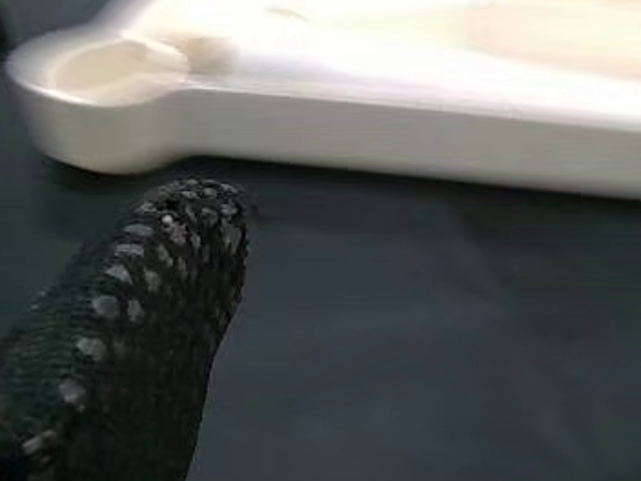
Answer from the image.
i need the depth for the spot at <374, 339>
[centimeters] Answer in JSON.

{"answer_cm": 23.8}

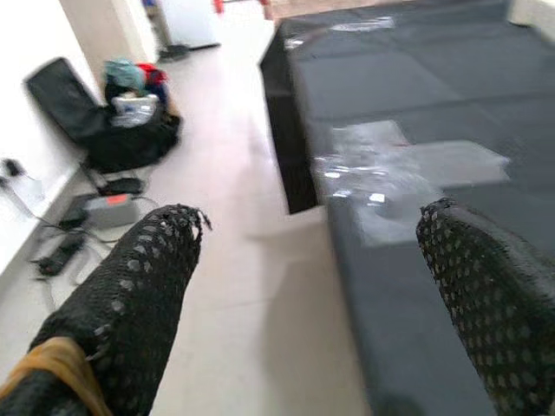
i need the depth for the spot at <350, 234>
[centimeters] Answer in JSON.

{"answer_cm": 22.8}

